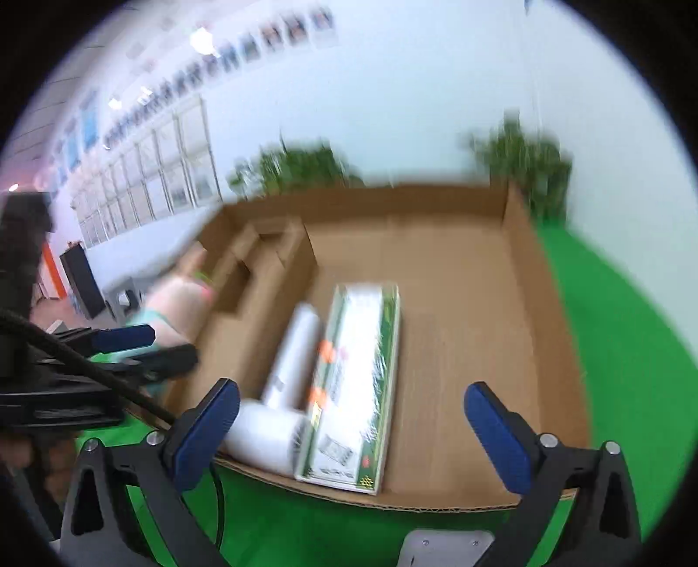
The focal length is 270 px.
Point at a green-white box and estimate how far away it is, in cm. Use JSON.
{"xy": [362, 375], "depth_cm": 19.7}
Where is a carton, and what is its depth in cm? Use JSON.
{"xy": [537, 305], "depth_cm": 22.2}
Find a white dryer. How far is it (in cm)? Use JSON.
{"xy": [279, 401], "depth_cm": 19.3}
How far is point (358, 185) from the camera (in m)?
0.33
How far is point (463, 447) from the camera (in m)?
0.17
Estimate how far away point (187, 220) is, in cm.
140.4
